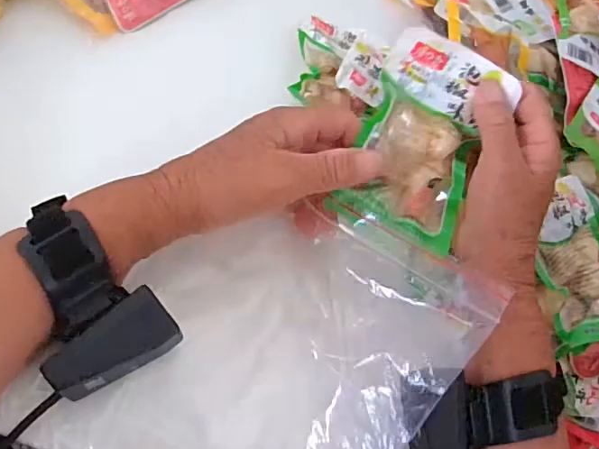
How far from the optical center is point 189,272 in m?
0.318

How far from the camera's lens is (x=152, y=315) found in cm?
26.9

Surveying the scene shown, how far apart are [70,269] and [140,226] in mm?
41

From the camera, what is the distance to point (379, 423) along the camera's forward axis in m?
0.296

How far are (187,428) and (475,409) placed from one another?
162mm

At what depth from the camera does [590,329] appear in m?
0.331

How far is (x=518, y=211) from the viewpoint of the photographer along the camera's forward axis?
0.951 feet

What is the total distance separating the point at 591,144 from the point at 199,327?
1.102 ft

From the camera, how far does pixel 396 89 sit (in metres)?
0.312

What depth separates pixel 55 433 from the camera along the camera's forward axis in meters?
0.249

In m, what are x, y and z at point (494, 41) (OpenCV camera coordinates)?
(0.163, -0.151, 0.420)

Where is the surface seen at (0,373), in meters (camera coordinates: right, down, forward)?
(-0.141, 0.069, 0.229)

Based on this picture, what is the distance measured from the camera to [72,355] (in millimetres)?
249

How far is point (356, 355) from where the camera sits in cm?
30.2

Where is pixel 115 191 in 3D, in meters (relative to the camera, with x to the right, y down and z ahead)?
(-0.091, -0.017, 0.266)
